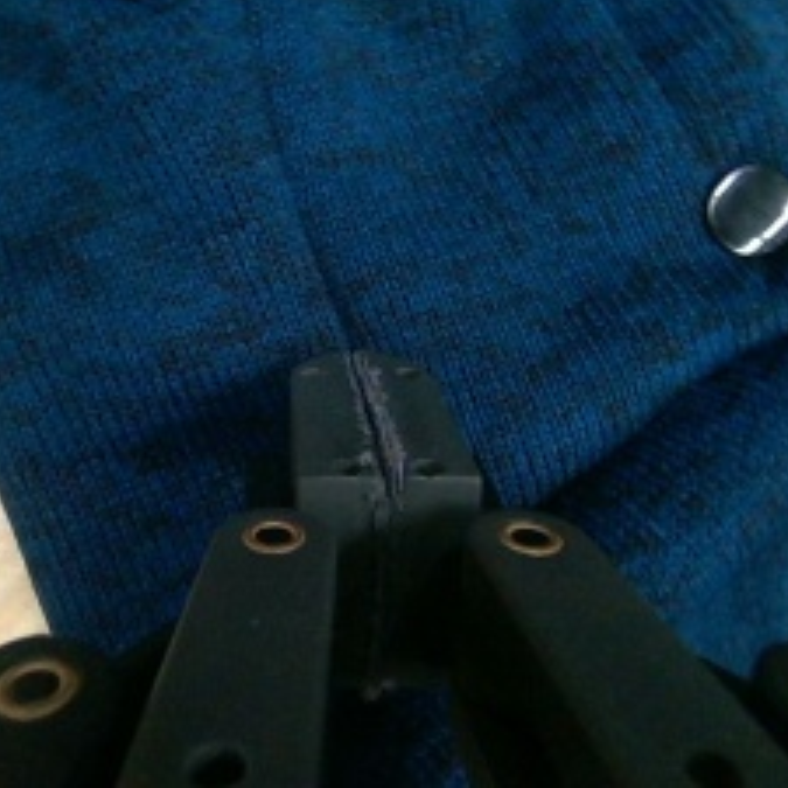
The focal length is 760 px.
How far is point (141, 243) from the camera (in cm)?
10.5
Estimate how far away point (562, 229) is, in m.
0.120
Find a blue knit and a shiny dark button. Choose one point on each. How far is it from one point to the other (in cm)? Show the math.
Blue knit: pixel (527, 159), depth ≈ 12.4 cm
Shiny dark button: pixel (754, 211), depth ≈ 12.7 cm
Difference in the image plane ≈ 4.0 cm
Depth difference = 12.7 - 12.4 = 0.3 cm
Straight-line distance = sqrt(difference in the image plane^2 + depth difference^2) = sqrt(4.0^2 + 0.3^2) = 4.0 cm
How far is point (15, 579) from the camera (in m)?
0.098
